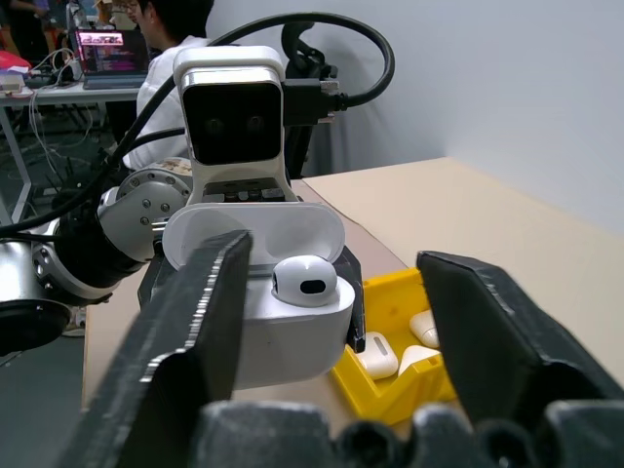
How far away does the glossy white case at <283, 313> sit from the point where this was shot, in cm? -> About 10.5 centimetres.
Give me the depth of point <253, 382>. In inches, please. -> About 4.6 inches.
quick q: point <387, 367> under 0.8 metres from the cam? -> Yep.
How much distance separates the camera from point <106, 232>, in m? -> About 0.250 metres.
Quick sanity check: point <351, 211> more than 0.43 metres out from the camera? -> Yep.
